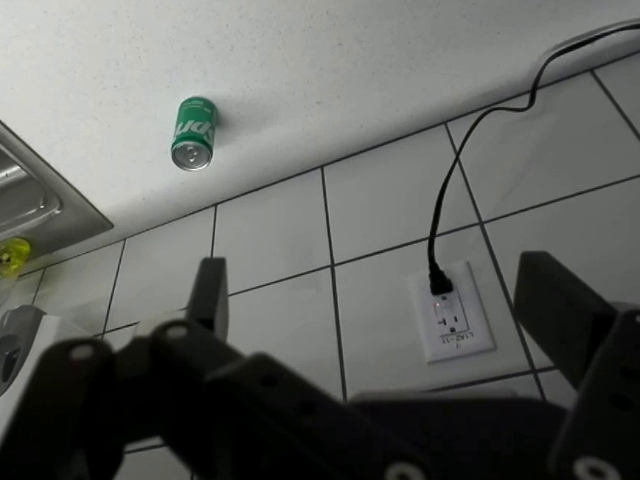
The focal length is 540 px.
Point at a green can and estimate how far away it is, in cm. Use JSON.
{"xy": [195, 129], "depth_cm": 71.8}
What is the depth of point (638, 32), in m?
0.686
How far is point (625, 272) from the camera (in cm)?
54.8
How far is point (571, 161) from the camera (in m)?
0.657
